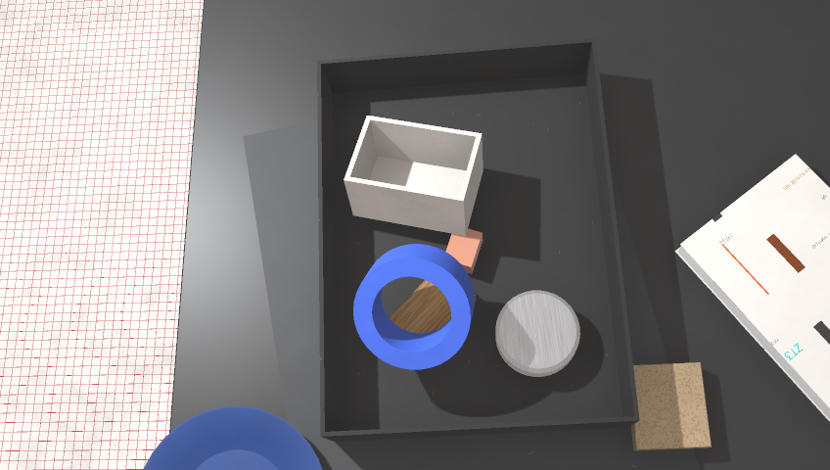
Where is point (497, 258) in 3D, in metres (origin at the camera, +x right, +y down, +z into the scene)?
(0.089, 0.025, 0.943)

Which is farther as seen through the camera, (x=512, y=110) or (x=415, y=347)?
(x=512, y=110)

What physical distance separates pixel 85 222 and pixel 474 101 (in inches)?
40.30

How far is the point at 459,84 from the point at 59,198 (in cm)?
106.1

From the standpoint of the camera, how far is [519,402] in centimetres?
89.6

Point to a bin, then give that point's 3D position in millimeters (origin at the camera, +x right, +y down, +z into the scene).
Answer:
[415, 167], at (1, -74, 965)

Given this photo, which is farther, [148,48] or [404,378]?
[148,48]

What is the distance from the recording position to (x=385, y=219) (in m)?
0.934

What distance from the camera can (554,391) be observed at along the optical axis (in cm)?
89.6

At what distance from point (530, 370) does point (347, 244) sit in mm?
244

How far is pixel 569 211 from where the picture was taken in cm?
95.1

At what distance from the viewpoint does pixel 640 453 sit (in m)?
0.874

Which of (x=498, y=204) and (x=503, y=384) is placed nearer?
(x=503, y=384)

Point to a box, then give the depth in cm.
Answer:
(670, 407), 86.2 cm

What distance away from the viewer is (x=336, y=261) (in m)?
0.957

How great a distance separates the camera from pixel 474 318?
3.036 feet

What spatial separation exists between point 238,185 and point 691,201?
0.505 m

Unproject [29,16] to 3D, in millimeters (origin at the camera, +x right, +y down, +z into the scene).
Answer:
(-825, -469, 1872)

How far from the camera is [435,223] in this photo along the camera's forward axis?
2.998 feet
